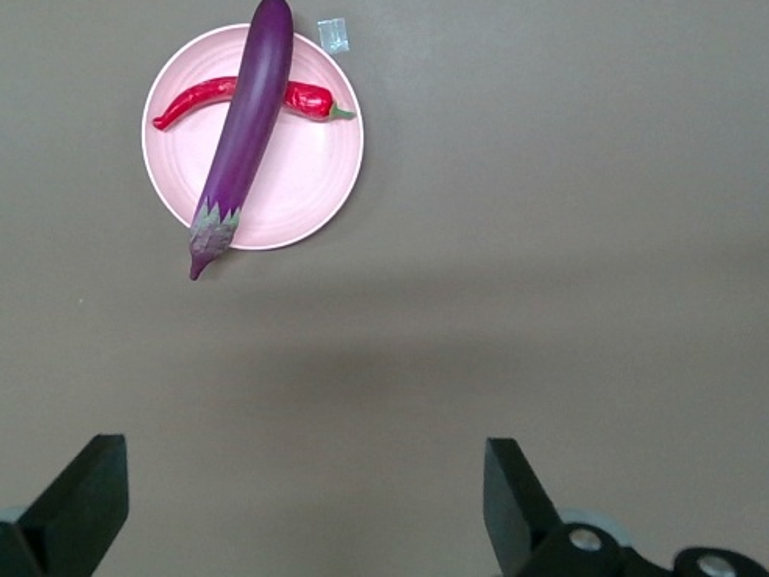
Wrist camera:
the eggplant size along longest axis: 23.4 centimetres
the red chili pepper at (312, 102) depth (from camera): 52.7 centimetres
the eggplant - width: 3.8 centimetres
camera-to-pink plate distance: 55.0 centimetres
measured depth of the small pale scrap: 54.3 centimetres
